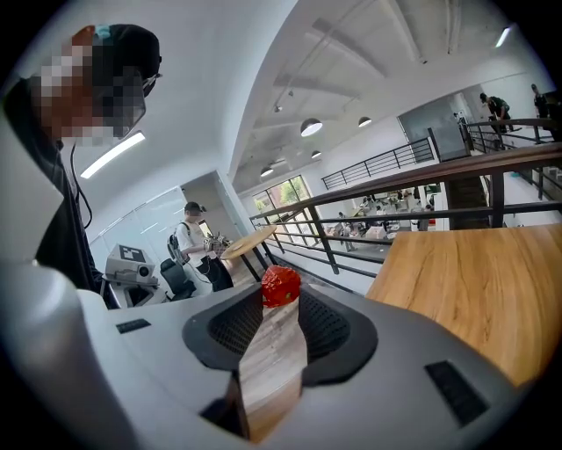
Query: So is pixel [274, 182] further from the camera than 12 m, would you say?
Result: No.
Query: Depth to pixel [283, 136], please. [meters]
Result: Close to 4.147 m.
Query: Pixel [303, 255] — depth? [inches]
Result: About 74.1 in from the camera.
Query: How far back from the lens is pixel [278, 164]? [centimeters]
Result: 474.3 cm.
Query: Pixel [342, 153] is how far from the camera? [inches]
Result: It's about 203.3 in away.
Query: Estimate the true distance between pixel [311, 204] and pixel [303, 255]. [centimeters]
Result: approx 98.5 cm
